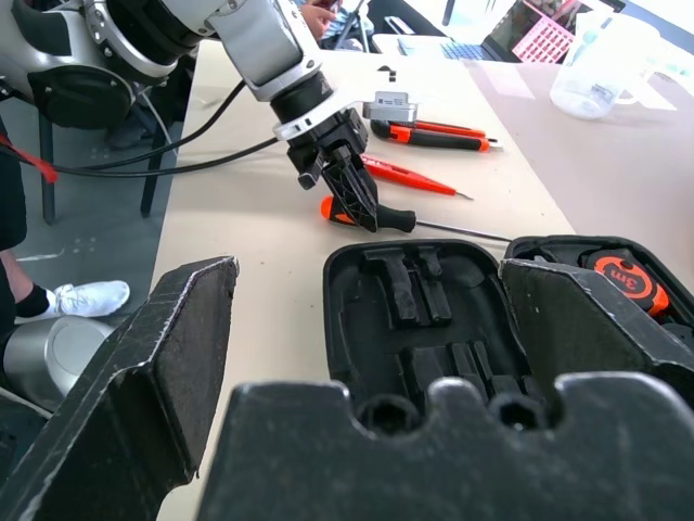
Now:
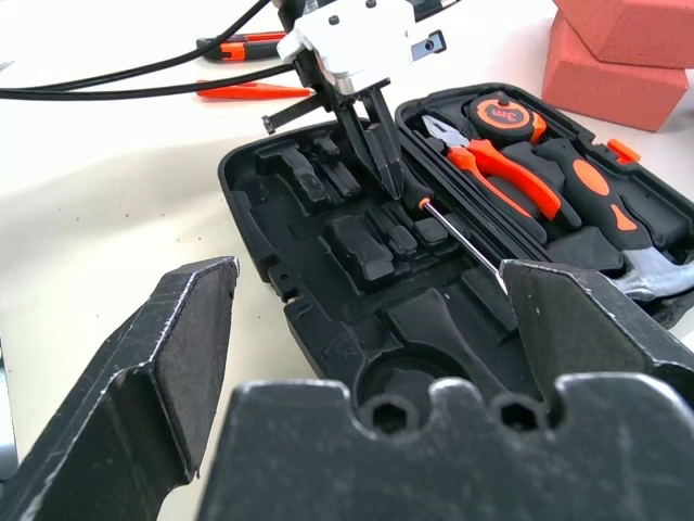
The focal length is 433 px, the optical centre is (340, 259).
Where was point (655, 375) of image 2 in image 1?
on the gripper
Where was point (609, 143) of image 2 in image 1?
out of view
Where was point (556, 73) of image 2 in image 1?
out of view
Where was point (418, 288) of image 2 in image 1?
hidden
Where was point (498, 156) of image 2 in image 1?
hidden
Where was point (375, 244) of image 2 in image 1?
hidden
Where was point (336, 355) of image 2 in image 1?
hidden
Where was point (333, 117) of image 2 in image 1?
[448, 227]
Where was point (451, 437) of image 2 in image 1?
on the gripper
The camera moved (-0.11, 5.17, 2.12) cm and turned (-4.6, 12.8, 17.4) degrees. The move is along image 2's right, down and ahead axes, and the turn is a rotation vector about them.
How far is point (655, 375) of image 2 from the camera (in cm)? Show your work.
Match in image 1: it moves with the camera, so can't triangulate
Estimated depth ≈ 5.7 cm
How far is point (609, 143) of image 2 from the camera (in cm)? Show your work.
Match in image 1: out of view, so can't triangulate
Estimated depth ≈ 34.8 cm
